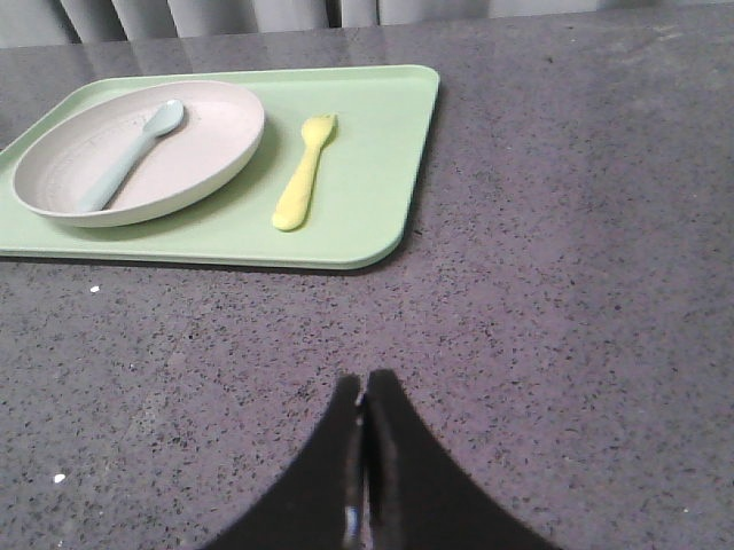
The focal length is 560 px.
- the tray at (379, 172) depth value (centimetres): 42.0
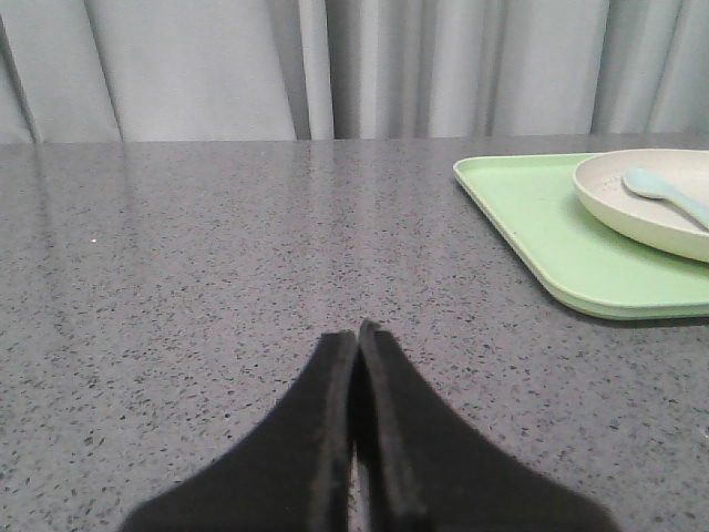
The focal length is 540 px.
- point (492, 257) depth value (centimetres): 34.7
